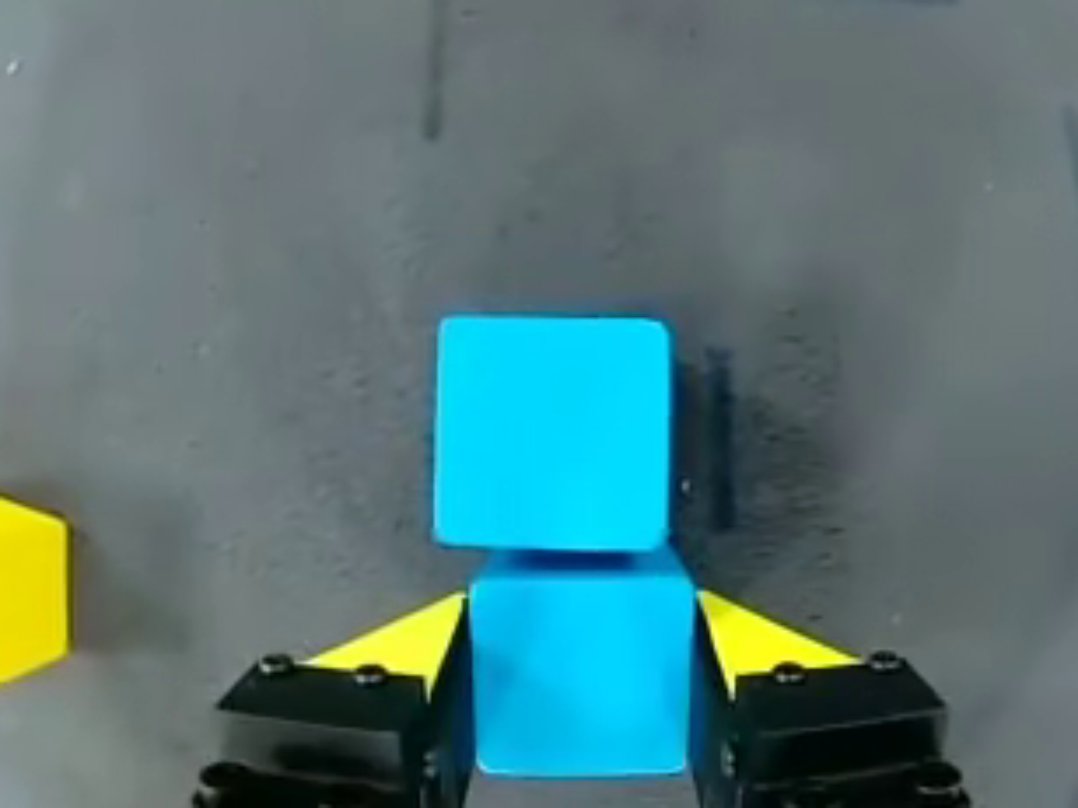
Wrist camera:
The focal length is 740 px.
the plain blue cube at x=551, y=404 width across - 3 cm
